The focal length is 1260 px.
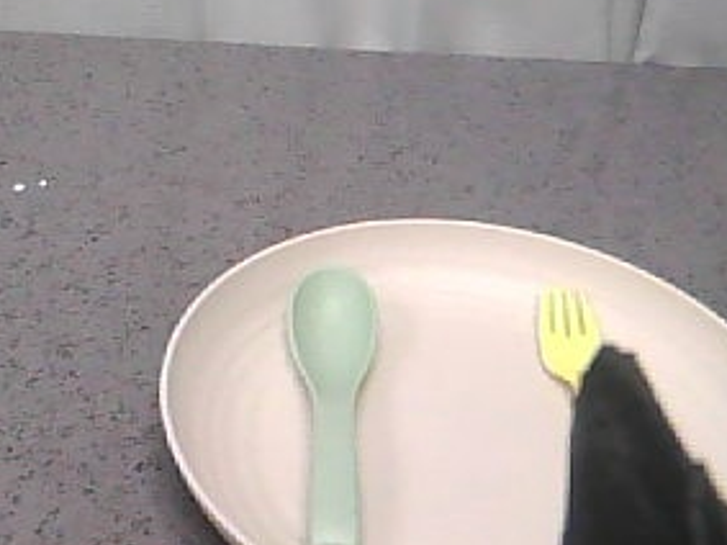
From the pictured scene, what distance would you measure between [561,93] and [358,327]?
0.293 meters

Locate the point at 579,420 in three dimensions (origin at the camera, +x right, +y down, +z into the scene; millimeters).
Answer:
(19, 13, 115)

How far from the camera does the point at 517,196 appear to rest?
24.97 inches

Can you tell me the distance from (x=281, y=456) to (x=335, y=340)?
2.21 inches

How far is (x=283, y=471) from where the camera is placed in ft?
1.484

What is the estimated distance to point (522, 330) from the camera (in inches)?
20.89

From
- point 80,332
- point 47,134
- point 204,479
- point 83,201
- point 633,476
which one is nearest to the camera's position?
point 633,476

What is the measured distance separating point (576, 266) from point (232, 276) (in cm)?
14.6

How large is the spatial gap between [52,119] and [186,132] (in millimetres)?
73

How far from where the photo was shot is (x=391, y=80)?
28.87 inches

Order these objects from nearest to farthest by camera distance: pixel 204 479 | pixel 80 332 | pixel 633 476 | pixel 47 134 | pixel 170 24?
pixel 633 476 < pixel 204 479 < pixel 80 332 < pixel 47 134 < pixel 170 24

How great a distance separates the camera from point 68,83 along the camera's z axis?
69.5cm

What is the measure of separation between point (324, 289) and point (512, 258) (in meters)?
0.088

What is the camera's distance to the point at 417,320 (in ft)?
1.733

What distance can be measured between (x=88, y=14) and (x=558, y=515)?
0.444m

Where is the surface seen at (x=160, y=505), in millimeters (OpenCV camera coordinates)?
(-71, 81, 437)

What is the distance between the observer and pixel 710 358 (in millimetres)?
501

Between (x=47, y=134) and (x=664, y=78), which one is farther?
(x=664, y=78)

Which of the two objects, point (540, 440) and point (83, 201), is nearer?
point (540, 440)

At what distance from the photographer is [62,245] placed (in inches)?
22.07

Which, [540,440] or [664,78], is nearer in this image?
[540,440]

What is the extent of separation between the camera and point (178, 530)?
0.429 m

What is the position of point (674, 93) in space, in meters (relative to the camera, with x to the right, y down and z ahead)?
(0.179, -0.104, 0.749)
